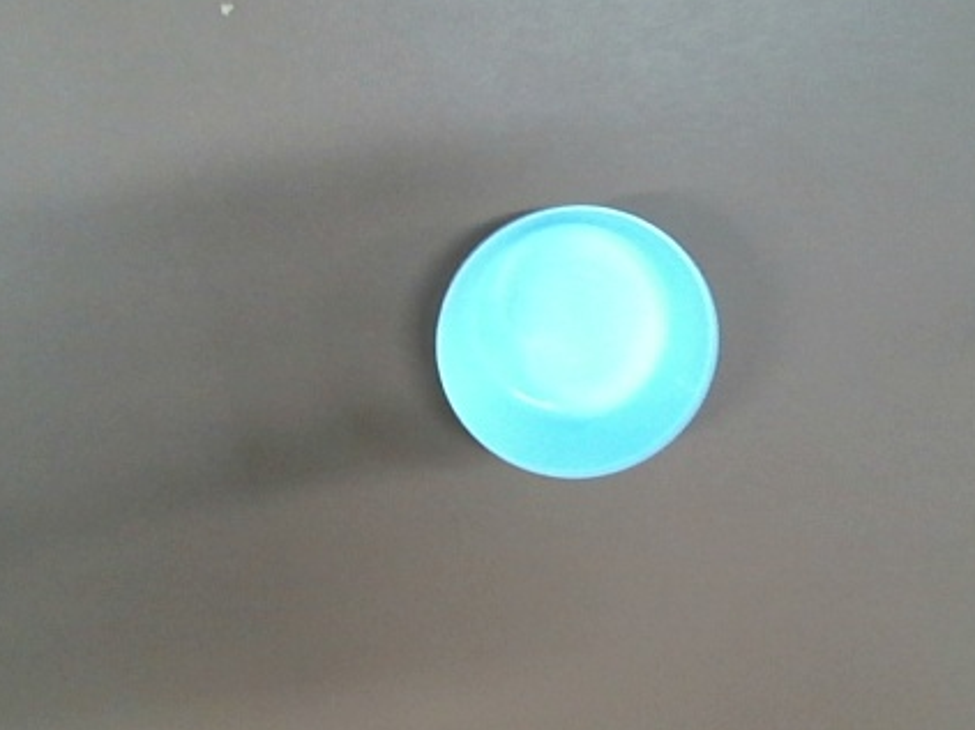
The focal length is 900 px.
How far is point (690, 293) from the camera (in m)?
0.39
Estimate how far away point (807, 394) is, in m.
0.43
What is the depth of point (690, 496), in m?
0.45
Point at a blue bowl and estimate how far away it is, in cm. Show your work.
Location: (577, 332)
Edge pixels: (462, 418), (692, 264)
Span in pixels = √((692 − 462)² + (418 − 264)²) = 277 px
Real span ≈ 12.3 cm
Distance from the camera = focal length × real span / span in pixels = 900 × 12.3 / 277 = 40.0 cm
